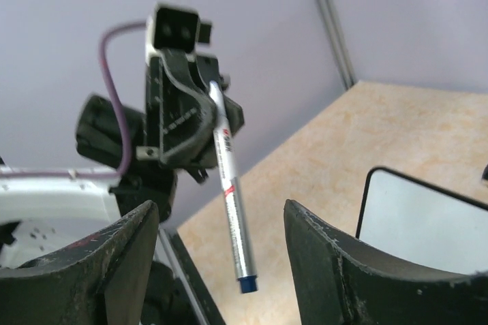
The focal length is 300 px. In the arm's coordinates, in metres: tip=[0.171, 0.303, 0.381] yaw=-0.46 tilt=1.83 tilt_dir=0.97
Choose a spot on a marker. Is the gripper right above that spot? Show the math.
Marker: at (245, 266)
Spot straight below the gripper: (232, 221)
Error right in the image ≈ 0.000 m
Error up in the image ≈ -0.019 m
Image right, in the arm's axes = (cos(yaw), sin(yaw)) = (cos(-0.46), sin(-0.46)) = (0.896, -0.444)
Image up, in the arm's axes = (-sin(yaw), cos(yaw)) = (0.444, 0.896)
Move = error right × image right + error up × image up = 0.000 × (0.896, -0.444) + (-0.019) × (0.444, 0.896) = (-0.008, -0.017) m
Goal = tip + move = (0.171, 0.303) + (-0.008, -0.017) = (0.163, 0.286) m
Length of the move = √((-0.008)² + (-0.017)²) = 0.019 m
Lined up (within 0.02 m)? 0.019 < 0.02, so yes
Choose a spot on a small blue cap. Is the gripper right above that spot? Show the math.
Small blue cap: at (248, 285)
Spot straight below the gripper: (232, 221)
Error right in the image ≈ -0.002 m
Error up in the image ≈ -0.025 m
Image right, in the arm's axes = (cos(yaw), sin(yaw)) = (cos(-0.46), sin(-0.46)) = (0.896, -0.444)
Image up, in the arm's axes = (-sin(yaw), cos(yaw)) = (0.444, 0.896)
Move = error right × image right + error up × image up = -0.002 × (0.896, -0.444) + (-0.025) × (0.444, 0.896) = (-0.013, -0.022) m
Goal = tip + move = (0.171, 0.303) + (-0.013, -0.022) = (0.158, 0.281) m
Length of the move = √((-0.013)² + (-0.022)²) = 0.026 m
Lined up (within 0.02 m)? 0.026 ≥ 0.02, so no
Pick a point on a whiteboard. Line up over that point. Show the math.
Whiteboard: at (439, 229)
Spot straight below the gripper: (232, 221)
Error right in the image ≈ 0.142 m
Error up in the image ≈ 0.097 m (measured in the arm's xy plane; from this camera angle, the point appears below the landing spot)
Image right, in the arm's axes = (cos(yaw), sin(yaw)) = (cos(-0.46), sin(-0.46)) = (0.896, -0.444)
Image up, in the arm's axes = (-sin(yaw), cos(yaw)) = (0.444, 0.896)
Move = error right × image right + error up × image up = 0.142 × (0.896, -0.444) + 0.097 × (0.444, 0.896) = (0.170, 0.024) m
Goal = tip + move = (0.171, 0.303) + (0.170, 0.024) = (0.341, 0.327) m
Length of the move = √(0.170² + 0.024²) = 0.172 m
Lined up before moving (within 0.02 m)? 0.172 ≥ 0.02, so no
